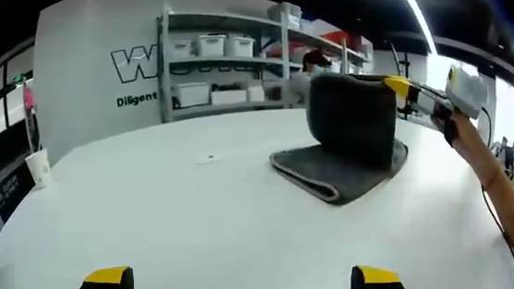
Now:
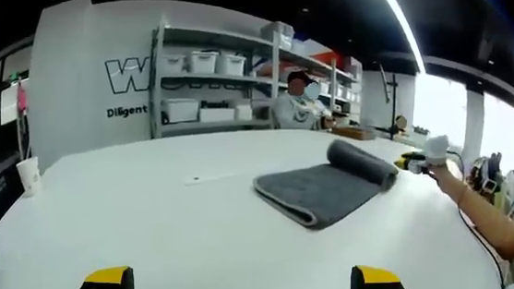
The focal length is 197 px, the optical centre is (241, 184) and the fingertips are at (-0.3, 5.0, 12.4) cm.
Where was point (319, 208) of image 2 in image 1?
[340, 183]
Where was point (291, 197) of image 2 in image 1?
[310, 172]
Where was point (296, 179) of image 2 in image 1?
[315, 155]
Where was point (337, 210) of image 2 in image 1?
[358, 185]
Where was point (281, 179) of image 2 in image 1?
[299, 155]
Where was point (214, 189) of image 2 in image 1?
[227, 167]
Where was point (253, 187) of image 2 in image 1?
[269, 163]
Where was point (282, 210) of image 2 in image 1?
[302, 186]
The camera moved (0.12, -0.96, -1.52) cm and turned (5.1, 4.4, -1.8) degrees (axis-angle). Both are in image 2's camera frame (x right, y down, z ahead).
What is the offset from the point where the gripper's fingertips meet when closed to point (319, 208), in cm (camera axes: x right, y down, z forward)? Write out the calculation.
Same point in image 1: (340, 183)
Lens distortion: small
With the camera's turn undone = (340, 183) rotated by (-5.1, -4.4, 1.8) degrees = (322, 203)
Shift in y = 203 - 208 = -5 px, too small to triangulate
Depth ≈ 25.7 cm
Right of the camera ≈ 10.8 cm
Down from the camera ≈ 3.3 cm
From the fingertips = (right, down, depth) - fingertips = (10.8, 3.3, 25.7) - (-0.3, 5.0, 12.4) = (11.1, -1.7, 13.3) cm
If I closed now, would that point be between the fingertips? no
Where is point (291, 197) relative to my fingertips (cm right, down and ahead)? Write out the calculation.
Same point in image 1: (310, 172)
Lens distortion: small
With the camera's turn undone = (310, 172) rotated by (-5.1, -4.4, 1.8) degrees = (293, 192)
Shift in y = 192 - 197 = -5 px, too small to triangulate
Depth ≈ 29.2 cm
Right of the camera ≈ 7.6 cm
Down from the camera ≈ 1.9 cm
From the fingertips = (right, down, depth) - fingertips = (7.6, 1.9, 29.2) - (-0.3, 5.0, 12.4) = (7.9, -3.1, 16.8) cm
If I closed now, would that point be between the fingertips? no
